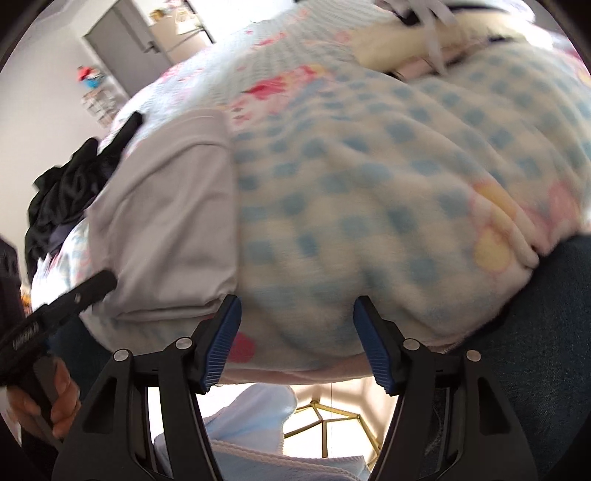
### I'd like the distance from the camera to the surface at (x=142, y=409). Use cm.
5.0 cm or so.

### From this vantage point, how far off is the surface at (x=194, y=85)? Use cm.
About 54.0 cm from the camera.

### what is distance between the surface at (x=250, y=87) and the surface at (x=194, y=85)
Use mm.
It comes to 423 mm.

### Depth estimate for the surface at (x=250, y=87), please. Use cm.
I'd estimate 29.9 cm.

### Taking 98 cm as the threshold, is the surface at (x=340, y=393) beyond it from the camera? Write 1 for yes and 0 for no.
0

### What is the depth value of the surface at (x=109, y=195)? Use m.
Maybe 0.159 m.

